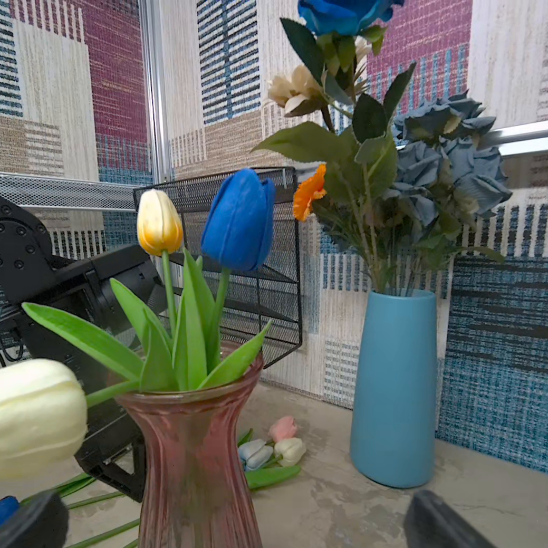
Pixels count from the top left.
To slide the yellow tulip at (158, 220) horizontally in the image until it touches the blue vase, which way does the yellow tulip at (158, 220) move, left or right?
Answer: right
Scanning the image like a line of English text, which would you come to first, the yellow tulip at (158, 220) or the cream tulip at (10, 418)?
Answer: the cream tulip
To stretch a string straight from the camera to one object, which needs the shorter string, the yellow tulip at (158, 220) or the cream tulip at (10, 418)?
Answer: the cream tulip
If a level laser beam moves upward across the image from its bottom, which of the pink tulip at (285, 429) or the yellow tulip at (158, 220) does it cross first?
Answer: the pink tulip
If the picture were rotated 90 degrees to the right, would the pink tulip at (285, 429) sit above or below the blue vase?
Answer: above
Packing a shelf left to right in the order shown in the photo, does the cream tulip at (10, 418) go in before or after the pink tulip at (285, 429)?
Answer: before
